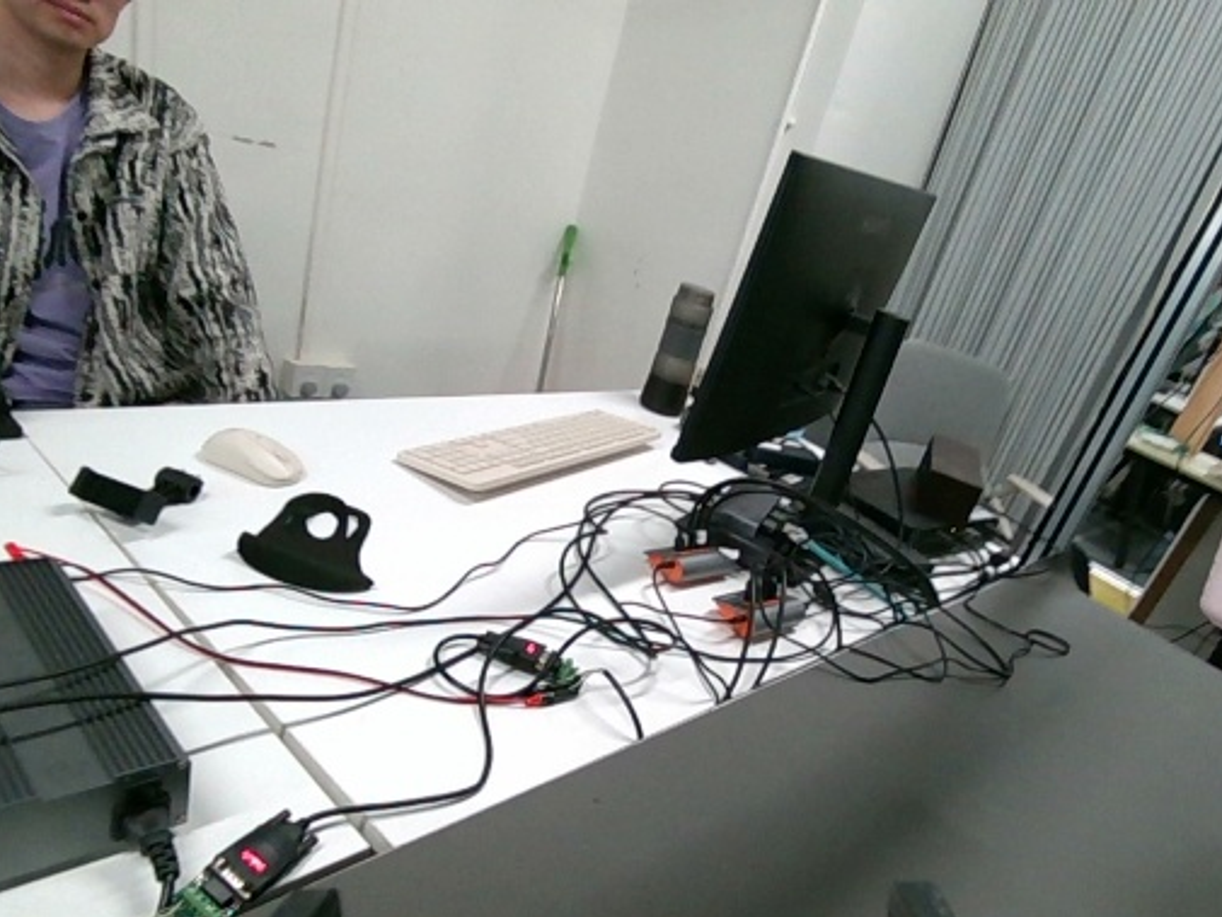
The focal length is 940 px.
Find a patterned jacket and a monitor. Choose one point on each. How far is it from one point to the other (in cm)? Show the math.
Patterned jacket: at (173, 332), depth ≈ 138.4 cm
Monitor: at (840, 228), depth ≈ 98.0 cm
Gap across the image ≈ 92.1 cm
Depth gap = 138.4 - 98.0 = 40.4 cm
Distance = √(gap across the image² + depth gap²) = √(92.1² + 40.4²) = 100.6 cm
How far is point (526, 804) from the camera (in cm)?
68.1
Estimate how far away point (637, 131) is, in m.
2.484
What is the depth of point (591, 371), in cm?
271.3
